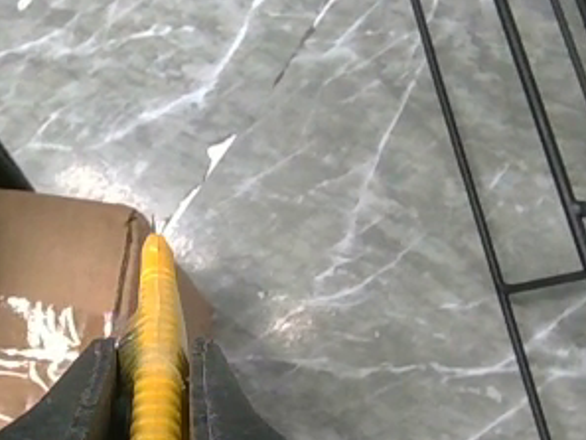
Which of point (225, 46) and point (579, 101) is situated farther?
point (225, 46)

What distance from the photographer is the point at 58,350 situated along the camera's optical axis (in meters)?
0.221

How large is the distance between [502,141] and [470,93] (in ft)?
0.108

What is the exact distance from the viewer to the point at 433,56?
0.457 meters

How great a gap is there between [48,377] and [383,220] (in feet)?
0.851

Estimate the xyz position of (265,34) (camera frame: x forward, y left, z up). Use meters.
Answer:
(0.483, 0.018, 0.113)

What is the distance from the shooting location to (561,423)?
0.407m

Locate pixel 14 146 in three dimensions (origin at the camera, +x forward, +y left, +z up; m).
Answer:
(0.481, 0.178, 0.047)

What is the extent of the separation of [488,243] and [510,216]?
0.023 metres

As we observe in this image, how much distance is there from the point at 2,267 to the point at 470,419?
0.271 m

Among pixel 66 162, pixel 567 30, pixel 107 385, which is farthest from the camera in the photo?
pixel 66 162

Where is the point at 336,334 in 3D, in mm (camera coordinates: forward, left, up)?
(430, -23, -63)

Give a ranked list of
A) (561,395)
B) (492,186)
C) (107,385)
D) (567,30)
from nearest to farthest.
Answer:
(107,385) → (567,30) → (561,395) → (492,186)

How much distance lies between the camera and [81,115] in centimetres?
48.2

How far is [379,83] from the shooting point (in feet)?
1.529

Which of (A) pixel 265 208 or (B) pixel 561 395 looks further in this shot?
(A) pixel 265 208

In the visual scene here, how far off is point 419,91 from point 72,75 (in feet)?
0.706

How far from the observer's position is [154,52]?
0.488m

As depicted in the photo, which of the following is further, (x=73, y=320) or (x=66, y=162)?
(x=66, y=162)

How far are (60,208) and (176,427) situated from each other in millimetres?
133

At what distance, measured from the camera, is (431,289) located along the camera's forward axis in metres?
0.431

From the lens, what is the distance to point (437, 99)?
46.0 cm

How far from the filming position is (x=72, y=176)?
0.472 metres
